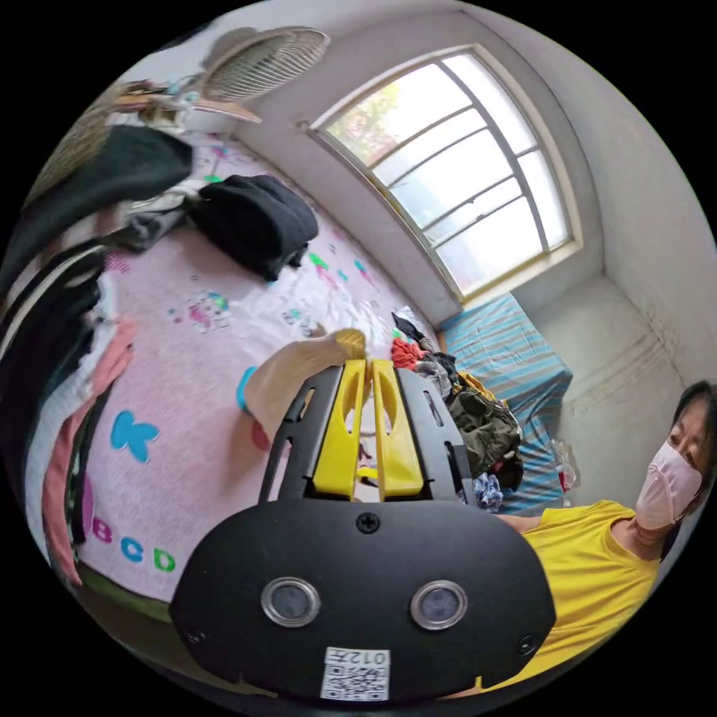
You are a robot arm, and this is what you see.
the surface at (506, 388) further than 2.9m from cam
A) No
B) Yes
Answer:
A
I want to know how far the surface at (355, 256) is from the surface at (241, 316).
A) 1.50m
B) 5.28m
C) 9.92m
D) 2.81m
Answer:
A
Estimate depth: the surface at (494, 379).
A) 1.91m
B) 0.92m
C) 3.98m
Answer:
A
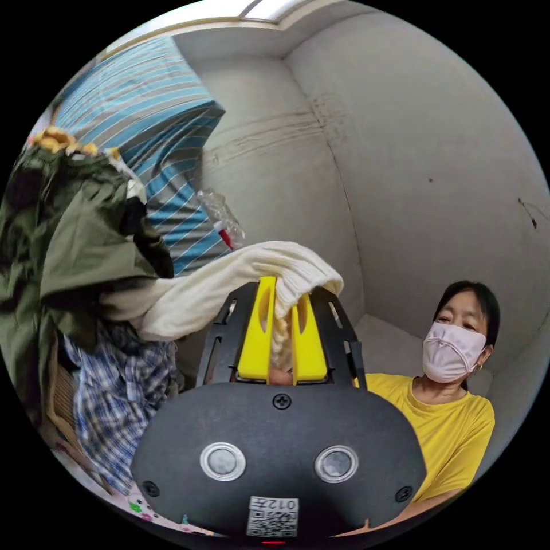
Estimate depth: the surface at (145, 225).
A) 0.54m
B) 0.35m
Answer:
A
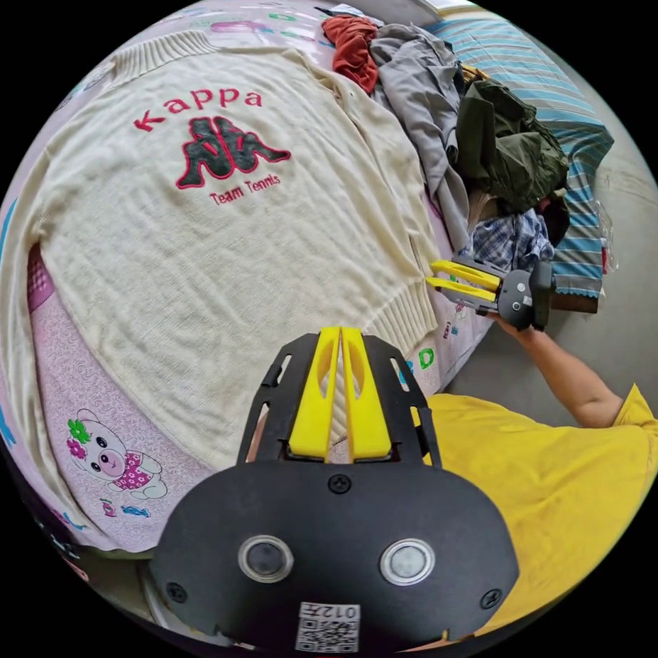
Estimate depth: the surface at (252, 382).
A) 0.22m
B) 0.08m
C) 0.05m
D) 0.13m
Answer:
A
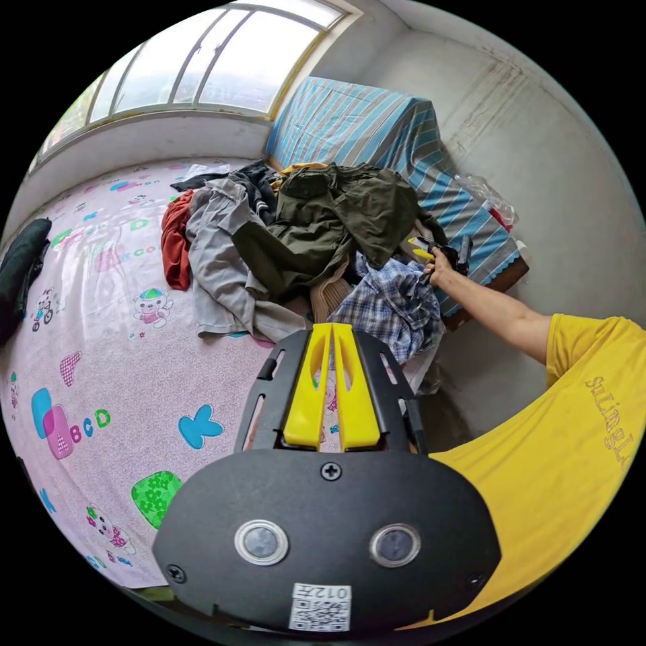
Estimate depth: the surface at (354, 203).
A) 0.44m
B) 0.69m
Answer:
B
